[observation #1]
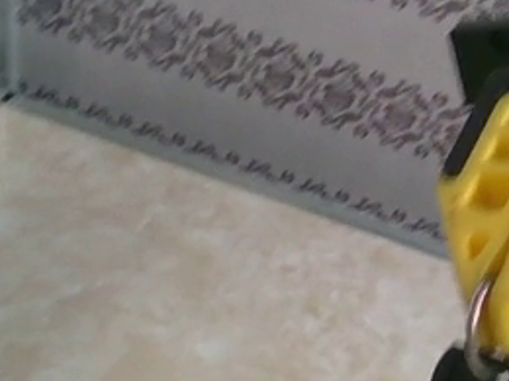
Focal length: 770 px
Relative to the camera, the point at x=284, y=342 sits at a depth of 555 mm.
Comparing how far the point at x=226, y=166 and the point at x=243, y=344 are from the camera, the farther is the point at x=226, y=166.
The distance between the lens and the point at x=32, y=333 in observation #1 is 529 mm.
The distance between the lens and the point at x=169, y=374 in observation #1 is 517 mm.
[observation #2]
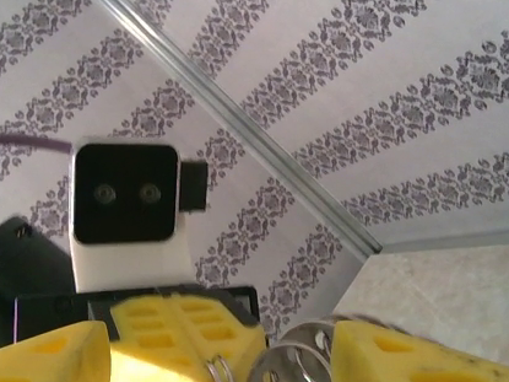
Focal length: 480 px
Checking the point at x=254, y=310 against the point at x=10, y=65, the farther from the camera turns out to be the point at x=10, y=65.
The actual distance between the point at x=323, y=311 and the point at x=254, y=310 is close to 742 mm.
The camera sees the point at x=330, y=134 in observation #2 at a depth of 798 mm.
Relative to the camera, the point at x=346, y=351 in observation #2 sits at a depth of 87 mm.
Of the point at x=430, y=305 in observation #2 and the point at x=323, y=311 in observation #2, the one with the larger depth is the point at x=323, y=311 in observation #2.
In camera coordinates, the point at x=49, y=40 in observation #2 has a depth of 827 mm.
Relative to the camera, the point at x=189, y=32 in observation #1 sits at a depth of 741 mm.
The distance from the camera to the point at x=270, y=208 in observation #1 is 681 mm.
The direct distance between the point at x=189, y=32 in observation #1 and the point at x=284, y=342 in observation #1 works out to 330 mm.
